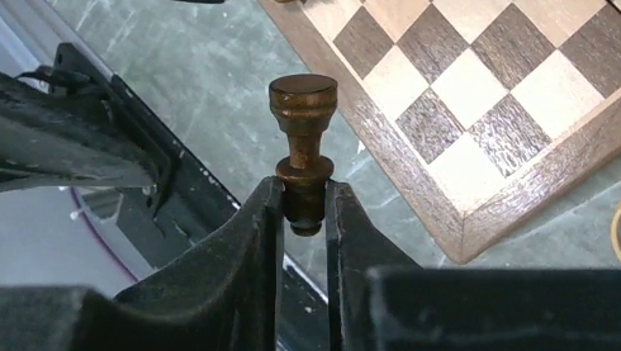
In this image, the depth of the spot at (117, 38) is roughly 49.8 centimetres.
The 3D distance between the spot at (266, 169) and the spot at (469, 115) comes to 17.7 centimetres.
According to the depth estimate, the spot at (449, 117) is 28.2 centimetres from the camera.
